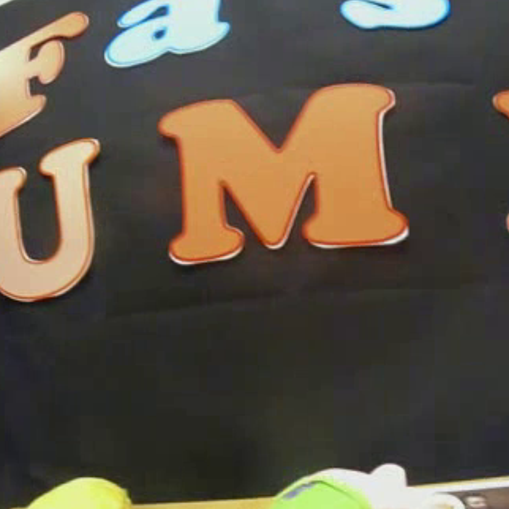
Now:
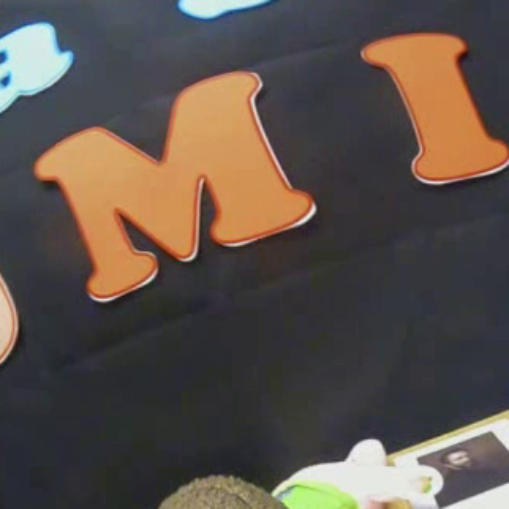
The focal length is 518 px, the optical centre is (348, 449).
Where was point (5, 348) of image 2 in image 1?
[69, 281]
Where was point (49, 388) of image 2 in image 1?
[97, 330]
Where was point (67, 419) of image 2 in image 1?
[102, 369]
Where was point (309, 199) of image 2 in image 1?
[404, 222]
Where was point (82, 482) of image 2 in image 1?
[96, 429]
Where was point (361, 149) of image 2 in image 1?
[465, 188]
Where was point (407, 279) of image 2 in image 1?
[474, 321]
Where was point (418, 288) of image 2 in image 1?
[481, 332]
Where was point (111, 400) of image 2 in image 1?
[152, 363]
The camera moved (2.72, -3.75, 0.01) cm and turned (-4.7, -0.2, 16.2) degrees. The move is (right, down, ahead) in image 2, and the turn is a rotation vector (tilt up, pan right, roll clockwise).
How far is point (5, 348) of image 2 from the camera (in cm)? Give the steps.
Match in image 1: (69, 281)
Lens distortion: too large to triangulate
Estimated depth ≈ 68.4 cm
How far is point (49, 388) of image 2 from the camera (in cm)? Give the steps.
Match in image 1: (97, 330)
Lens distortion: too large to triangulate
Estimated depth ≈ 72.3 cm
